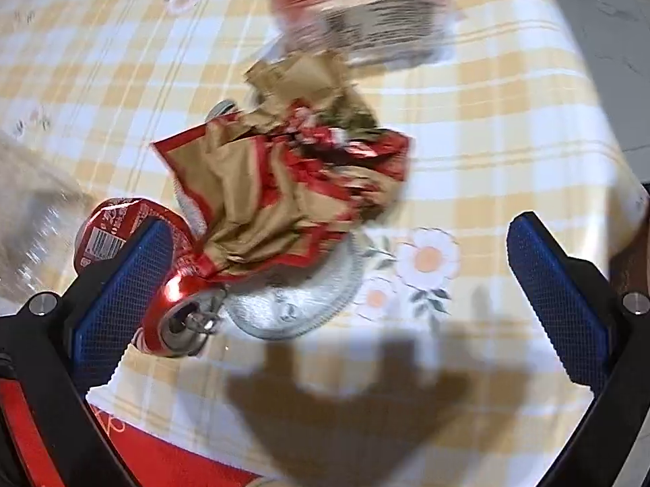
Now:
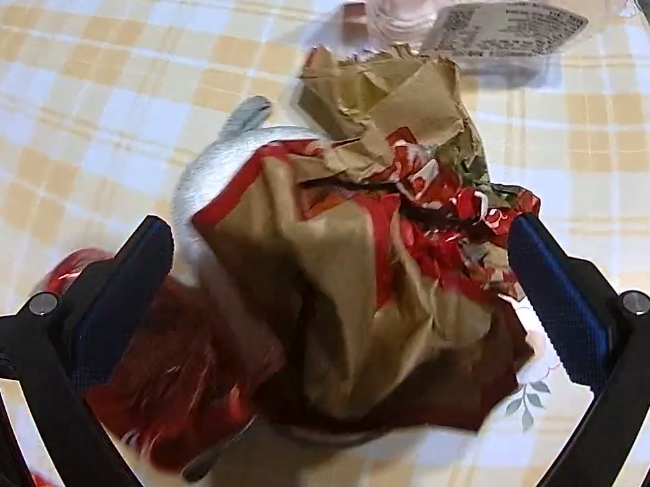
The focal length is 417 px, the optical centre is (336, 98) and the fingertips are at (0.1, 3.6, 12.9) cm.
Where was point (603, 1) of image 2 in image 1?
out of view
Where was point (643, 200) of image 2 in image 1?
[525, 134]
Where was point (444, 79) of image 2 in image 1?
[322, 63]
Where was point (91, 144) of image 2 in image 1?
[123, 148]
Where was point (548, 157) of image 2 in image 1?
[440, 113]
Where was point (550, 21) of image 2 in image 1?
[409, 9]
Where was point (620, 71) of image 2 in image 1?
[504, 36]
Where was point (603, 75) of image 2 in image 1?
[490, 42]
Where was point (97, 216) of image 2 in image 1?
[128, 193]
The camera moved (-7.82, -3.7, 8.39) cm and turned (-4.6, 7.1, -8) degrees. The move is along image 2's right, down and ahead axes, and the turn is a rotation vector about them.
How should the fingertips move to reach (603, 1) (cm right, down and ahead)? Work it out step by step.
Match in image 1: out of view, so can't triangulate
Estimated depth ≈ 15.9 cm
Right of the camera ≈ 12.3 cm
Down from the camera ≈ -4.5 cm
Offset = (right, down, depth) − fingertips = (12.3, -4.5, 15.9) − (0.1, 3.6, 12.9) = (12.2, -8.1, 3.0) cm
Would closing now pinch that exact spot? no
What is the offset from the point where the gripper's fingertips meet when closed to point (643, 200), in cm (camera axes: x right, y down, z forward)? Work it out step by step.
Match in image 1: (525, 134)
Lens distortion: too large to triangulate
Estimated depth ≈ 16.9 cm
Right of the camera ≈ 16.1 cm
Down from the camera ≈ 5.3 cm
Offset = (right, down, depth) − fingertips = (16.1, 5.3, 16.9) − (0.1, 3.6, 12.9) = (16.0, 1.7, 4.0) cm
Would closing now pinch that exact spot? no
